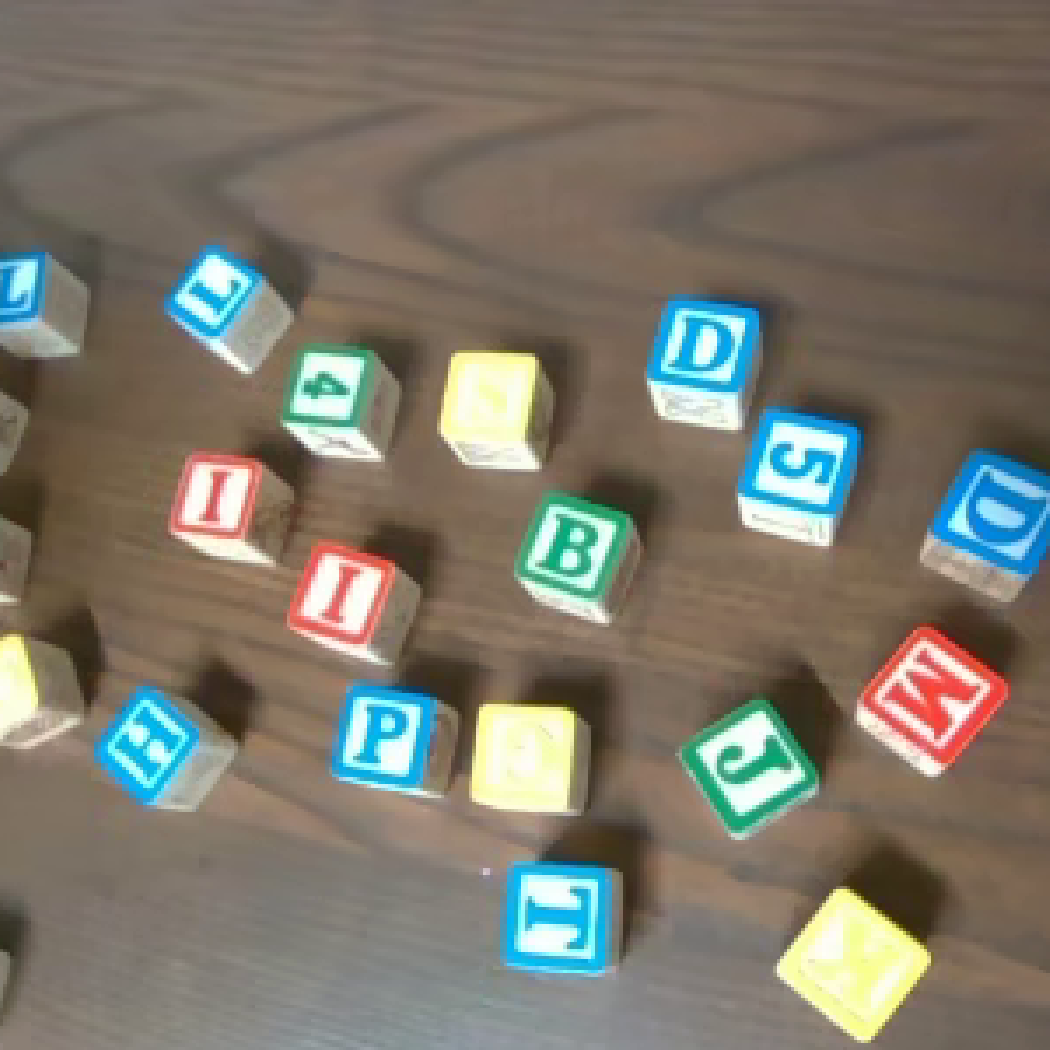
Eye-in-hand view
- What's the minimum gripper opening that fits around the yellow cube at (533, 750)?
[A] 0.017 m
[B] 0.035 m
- B
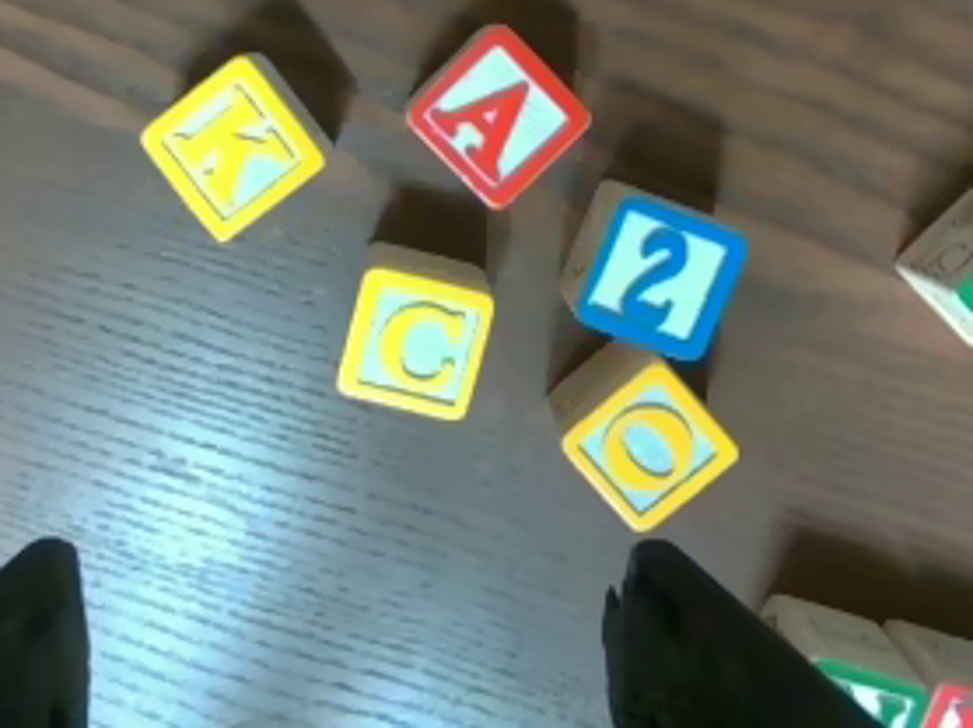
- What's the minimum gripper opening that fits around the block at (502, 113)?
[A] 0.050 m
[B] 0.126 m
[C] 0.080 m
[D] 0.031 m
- D
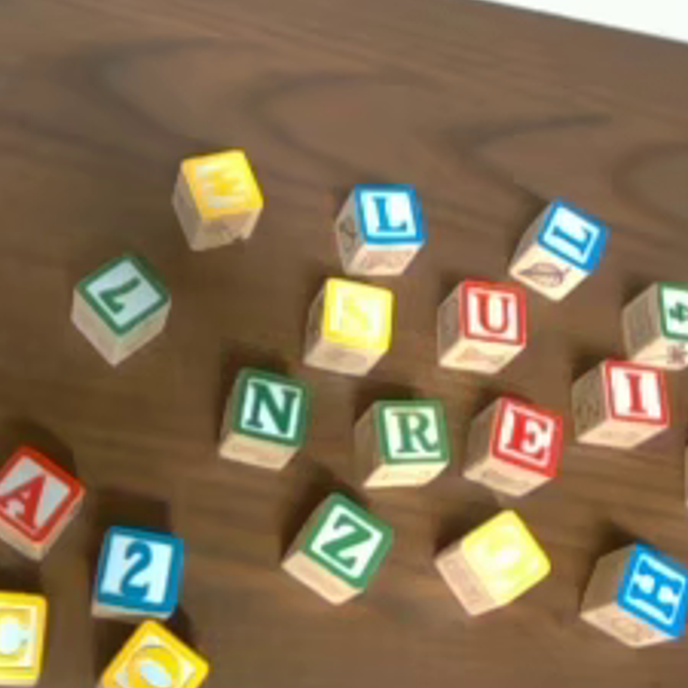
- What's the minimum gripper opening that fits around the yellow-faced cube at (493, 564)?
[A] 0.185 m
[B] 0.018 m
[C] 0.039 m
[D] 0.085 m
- C
